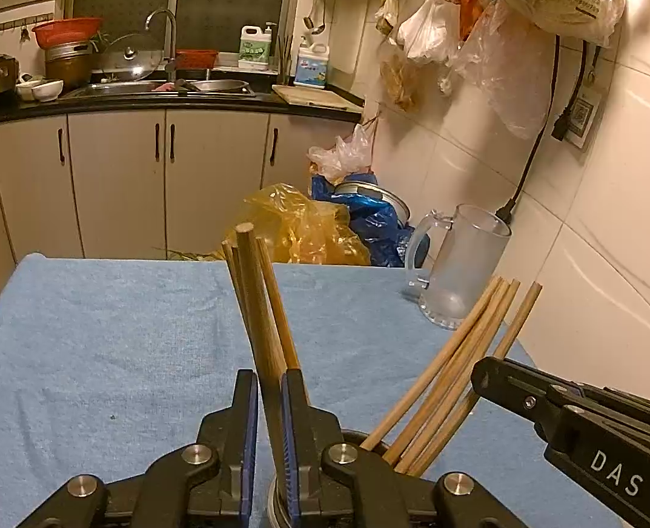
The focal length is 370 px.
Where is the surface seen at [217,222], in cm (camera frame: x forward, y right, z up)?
(141.2, -41.6, 16.5)

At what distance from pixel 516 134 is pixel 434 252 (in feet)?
1.342

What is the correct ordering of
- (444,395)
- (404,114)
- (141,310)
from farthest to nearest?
(404,114) > (141,310) > (444,395)

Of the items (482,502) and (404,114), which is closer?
(482,502)

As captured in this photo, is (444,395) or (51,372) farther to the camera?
(51,372)

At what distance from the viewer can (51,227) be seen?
119.4cm

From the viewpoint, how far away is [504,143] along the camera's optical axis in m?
0.670

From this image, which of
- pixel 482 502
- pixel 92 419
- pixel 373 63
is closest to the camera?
pixel 482 502

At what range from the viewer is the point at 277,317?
5.22 inches

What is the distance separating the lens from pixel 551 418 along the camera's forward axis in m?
0.102

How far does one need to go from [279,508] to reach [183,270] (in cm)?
35.2

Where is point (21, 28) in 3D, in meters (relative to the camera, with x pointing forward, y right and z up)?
(1.030, -1.338, 1.151)

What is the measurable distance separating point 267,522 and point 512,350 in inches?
15.98

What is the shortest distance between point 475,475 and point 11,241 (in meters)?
1.708

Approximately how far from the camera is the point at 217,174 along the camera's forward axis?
1.294 meters

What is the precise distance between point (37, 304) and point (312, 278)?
0.356 metres

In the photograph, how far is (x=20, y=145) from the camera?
37.98 inches

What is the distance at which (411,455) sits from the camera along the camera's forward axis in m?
0.179

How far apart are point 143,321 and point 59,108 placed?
1.106m

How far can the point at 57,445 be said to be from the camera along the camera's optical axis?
220 mm

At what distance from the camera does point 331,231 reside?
2.770ft

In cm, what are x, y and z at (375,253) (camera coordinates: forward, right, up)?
(89.3, 12.1, 2.6)

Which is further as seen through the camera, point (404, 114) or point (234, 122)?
point (234, 122)
